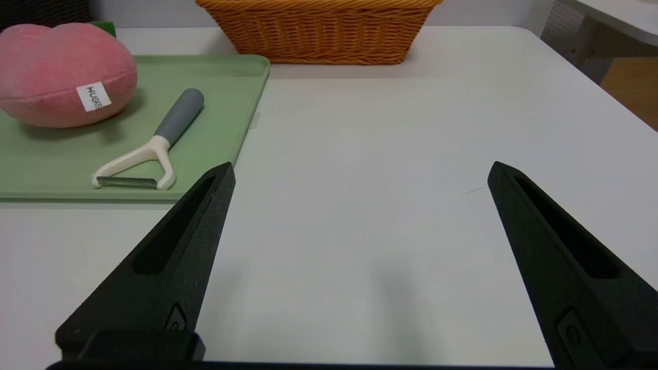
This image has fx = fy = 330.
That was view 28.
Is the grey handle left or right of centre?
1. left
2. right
1
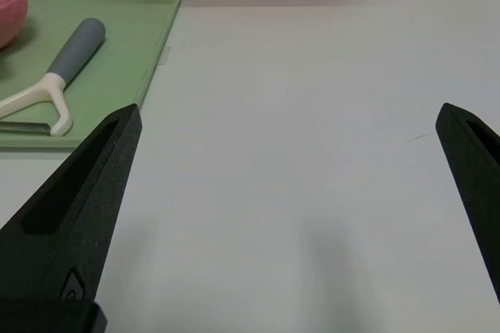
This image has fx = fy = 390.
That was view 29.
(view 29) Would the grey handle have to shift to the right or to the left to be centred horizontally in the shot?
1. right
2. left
1
